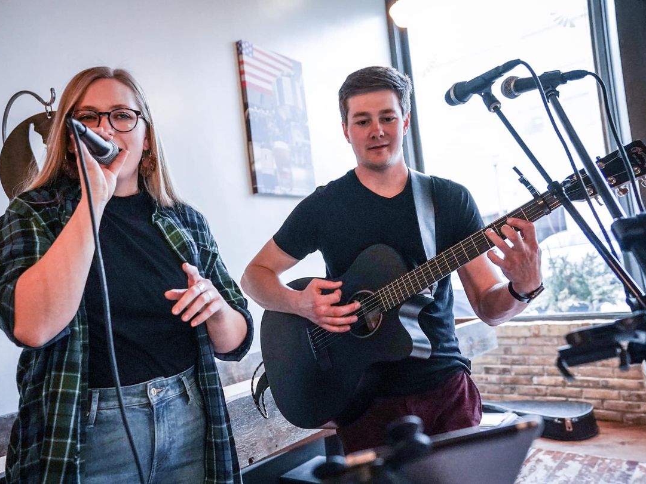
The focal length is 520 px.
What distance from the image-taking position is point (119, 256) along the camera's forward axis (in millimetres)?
1237

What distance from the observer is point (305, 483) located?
6.47 ft

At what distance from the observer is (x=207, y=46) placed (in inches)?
116

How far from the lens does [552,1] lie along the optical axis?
12.4 ft

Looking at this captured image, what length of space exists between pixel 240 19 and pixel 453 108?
198 cm

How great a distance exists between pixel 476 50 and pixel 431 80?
0.43m

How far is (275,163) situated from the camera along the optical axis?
3200 millimetres

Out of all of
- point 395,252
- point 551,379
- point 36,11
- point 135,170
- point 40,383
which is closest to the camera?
point 40,383

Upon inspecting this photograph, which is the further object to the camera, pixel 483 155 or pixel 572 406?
pixel 483 155

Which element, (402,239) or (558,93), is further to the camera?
(402,239)

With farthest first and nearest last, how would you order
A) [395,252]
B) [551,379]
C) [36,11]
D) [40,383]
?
[551,379] > [36,11] > [395,252] > [40,383]

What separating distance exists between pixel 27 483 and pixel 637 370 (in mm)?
3432

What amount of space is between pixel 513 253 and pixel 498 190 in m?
2.81

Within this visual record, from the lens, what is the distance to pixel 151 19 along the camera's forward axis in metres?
2.66

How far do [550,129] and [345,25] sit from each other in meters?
1.73

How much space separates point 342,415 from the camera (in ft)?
5.49

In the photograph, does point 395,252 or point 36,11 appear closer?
point 395,252

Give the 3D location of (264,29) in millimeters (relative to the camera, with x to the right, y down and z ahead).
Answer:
(-377, -1366, 3339)

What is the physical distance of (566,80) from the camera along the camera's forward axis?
1142 millimetres

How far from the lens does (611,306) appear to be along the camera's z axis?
357 cm

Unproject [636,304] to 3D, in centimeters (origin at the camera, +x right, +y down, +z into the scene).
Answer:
(51, 10, 87)

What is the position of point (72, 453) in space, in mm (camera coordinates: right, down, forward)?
(-510, 431, 1048)

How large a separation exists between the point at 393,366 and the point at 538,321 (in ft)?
8.54
